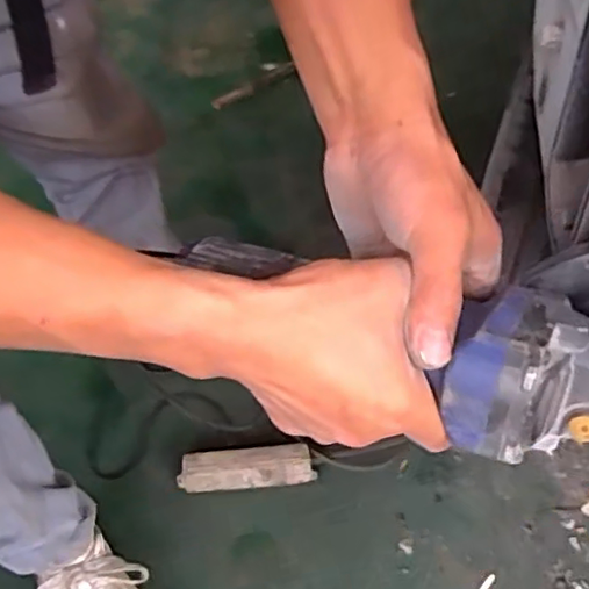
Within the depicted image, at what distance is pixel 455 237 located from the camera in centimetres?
32.4

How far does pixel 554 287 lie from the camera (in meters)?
0.365

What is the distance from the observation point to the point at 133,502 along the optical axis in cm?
93.8

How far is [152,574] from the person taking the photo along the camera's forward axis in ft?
2.777

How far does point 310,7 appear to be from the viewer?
34.8cm

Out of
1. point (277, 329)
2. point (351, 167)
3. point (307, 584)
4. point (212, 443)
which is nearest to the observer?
point (277, 329)

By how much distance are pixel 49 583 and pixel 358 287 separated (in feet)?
2.152

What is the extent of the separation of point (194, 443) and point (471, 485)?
0.391 meters

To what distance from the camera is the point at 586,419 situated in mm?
324

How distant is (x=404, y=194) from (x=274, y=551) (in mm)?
683

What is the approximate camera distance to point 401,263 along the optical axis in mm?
329

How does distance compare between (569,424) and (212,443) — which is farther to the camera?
(212,443)

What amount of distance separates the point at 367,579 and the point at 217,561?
0.630ft

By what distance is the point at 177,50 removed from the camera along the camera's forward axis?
2026mm

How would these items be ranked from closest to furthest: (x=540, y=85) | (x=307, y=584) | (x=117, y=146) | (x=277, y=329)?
(x=277, y=329), (x=540, y=85), (x=117, y=146), (x=307, y=584)

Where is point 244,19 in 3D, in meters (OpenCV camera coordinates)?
(-0.151, -0.813, 2.152)

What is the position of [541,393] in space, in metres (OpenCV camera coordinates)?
(0.108, 0.043, 0.309)

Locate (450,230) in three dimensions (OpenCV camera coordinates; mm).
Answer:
(70, -28, 324)

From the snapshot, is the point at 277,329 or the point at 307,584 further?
the point at 307,584

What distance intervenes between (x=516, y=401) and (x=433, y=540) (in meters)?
0.657

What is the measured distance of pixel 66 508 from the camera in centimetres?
74.5

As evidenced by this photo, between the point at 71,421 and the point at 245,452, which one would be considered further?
the point at 71,421

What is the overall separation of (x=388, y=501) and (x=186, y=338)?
0.720 m
